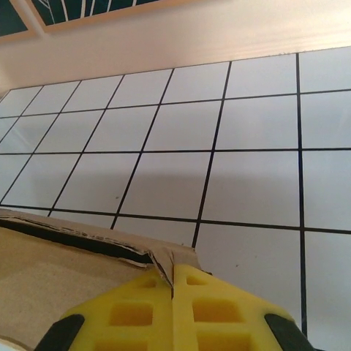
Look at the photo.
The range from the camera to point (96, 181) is 0.386 m.
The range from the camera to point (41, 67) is 0.578 m.
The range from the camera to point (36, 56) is 0.559 m.
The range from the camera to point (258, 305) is 0.066 m.
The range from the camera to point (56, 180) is 0.409 m.
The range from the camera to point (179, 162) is 0.367 m.
